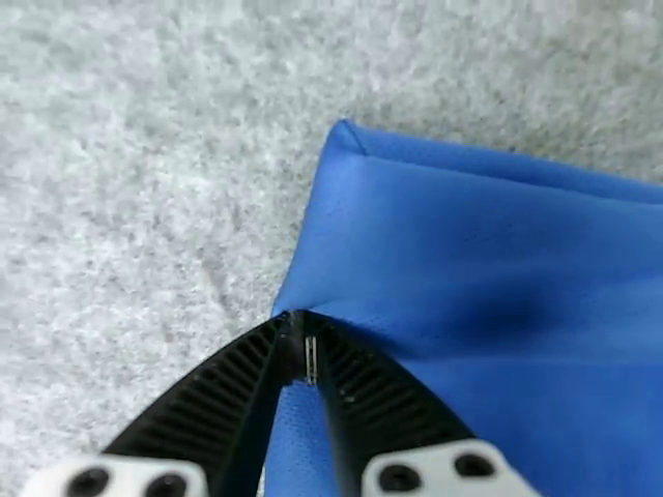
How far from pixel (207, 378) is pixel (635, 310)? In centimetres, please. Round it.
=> 11cm.
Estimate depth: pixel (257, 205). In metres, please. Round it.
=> 0.11m.
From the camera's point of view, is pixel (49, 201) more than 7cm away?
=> Yes.
